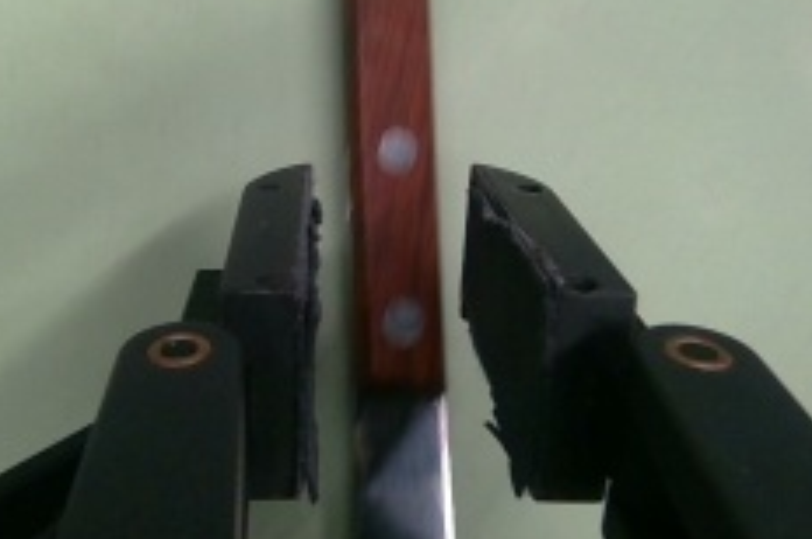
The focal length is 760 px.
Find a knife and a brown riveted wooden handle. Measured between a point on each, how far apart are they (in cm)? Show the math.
Knife: at (404, 509), depth ≈ 8.7 cm
Brown riveted wooden handle: at (393, 208), depth ≈ 10.0 cm
Offset in the image plane ≈ 3.4 cm
Depth offset = 10.0 - 8.7 = 1.3 cm
Total distance = √(offset in the image plane² + depth offset²) = √(3.4² + 1.3²) = 3.6 cm
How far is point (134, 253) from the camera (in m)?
0.119
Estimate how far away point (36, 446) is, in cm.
10.5
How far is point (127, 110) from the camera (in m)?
0.129
